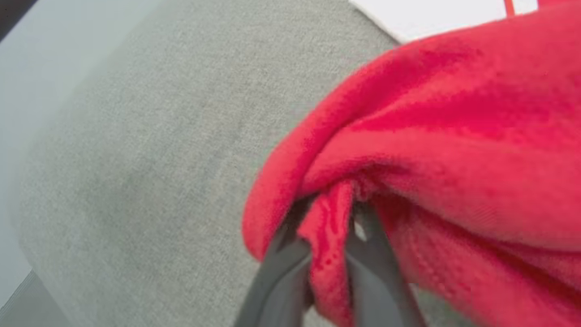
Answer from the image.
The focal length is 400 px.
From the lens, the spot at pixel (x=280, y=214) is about 10 cm away.
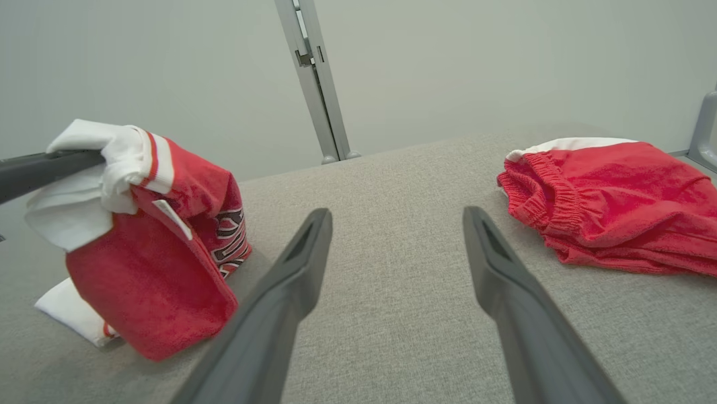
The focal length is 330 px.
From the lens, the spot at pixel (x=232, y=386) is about 6 cm away.
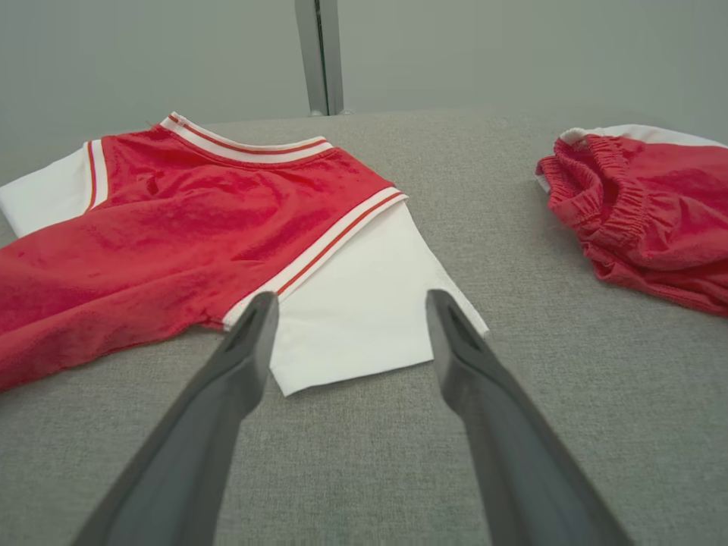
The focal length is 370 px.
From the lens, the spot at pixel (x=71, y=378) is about 21 cm away.
